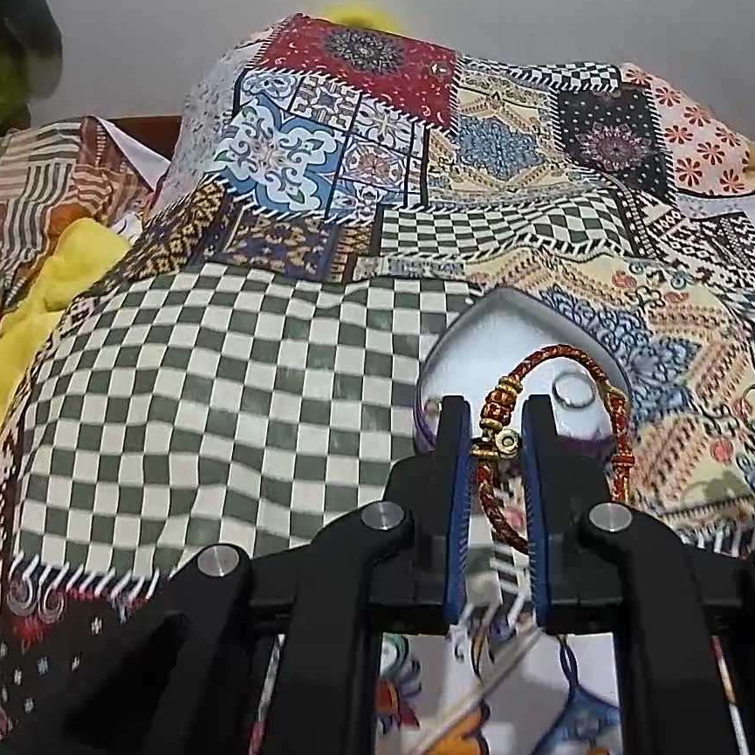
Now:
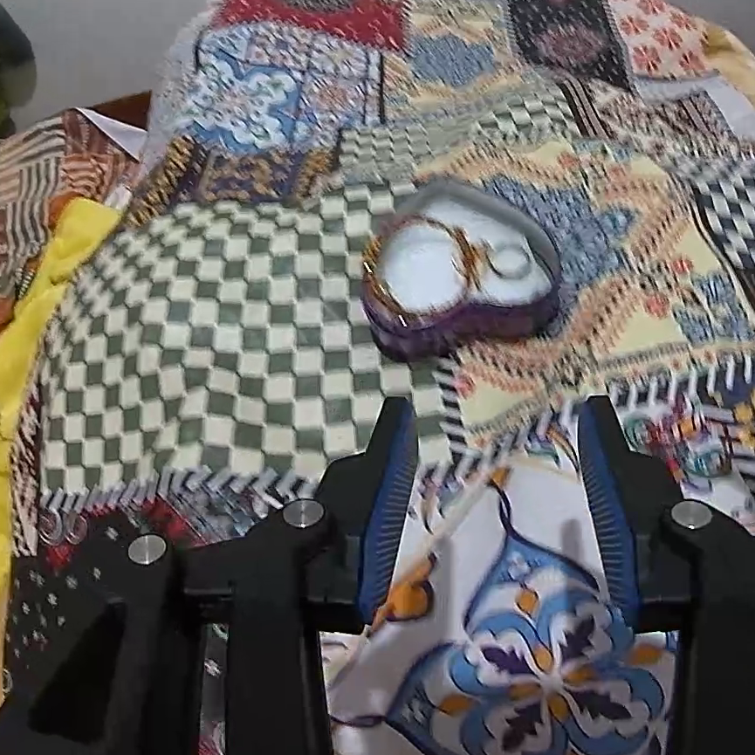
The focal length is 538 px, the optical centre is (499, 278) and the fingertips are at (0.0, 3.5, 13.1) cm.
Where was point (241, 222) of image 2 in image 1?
[275, 296]
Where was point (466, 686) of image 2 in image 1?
out of view
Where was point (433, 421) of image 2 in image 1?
[482, 555]
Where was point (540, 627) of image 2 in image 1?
out of view
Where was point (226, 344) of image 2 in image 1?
[249, 436]
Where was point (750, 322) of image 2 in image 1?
out of view
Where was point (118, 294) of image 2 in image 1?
[126, 350]
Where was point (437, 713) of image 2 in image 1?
out of view
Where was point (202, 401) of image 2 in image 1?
[219, 501]
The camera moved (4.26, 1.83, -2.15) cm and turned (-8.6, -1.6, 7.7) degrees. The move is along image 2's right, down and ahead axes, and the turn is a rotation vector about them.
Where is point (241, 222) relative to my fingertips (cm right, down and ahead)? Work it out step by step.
Same point in image 1: (275, 296)
Lens distortion: too large to triangulate
Depth ≈ 29.8 cm
Right of the camera ≈ -15.6 cm
Down from the camera ≈ -3.4 cm
Offset = (right, down, depth) - fingertips = (-15.6, -3.4, 29.8) - (0.0, 3.5, 13.1) = (-15.6, -6.9, 16.7) cm
Between the fingers? no
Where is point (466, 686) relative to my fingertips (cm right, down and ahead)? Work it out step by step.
Same point in image 1: out of view, so can't triangulate
Depth ≈ 13.4 cm
Right of the camera ≈ -1.0 cm
Down from the camera ≈ 13.0 cm
Offset = (right, down, depth) - fingertips = (-1.0, 13.0, 13.4) - (0.0, 3.5, 13.1) = (-1.0, 9.5, 0.3) cm
Between the fingers? no
